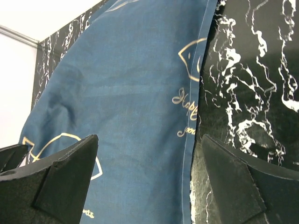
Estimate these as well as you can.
How far away does the pillowcase seen at (126,93) sit from the point where this was shot?
Options: 67.0 cm | 21.1 cm | 119.6 cm | 37.6 cm
Answer:
37.6 cm
How much distance separates the camera from the surface at (282,92)?
Options: 66.8 cm | 30.9 cm
Answer:
30.9 cm
The surface at (207,131) is how far from the camera?
Options: 65.4 cm | 37.0 cm
Answer:
37.0 cm
What's the depth of the surface at (268,38) in this frame?
Options: 61.6 cm | 33.4 cm
Answer:
33.4 cm
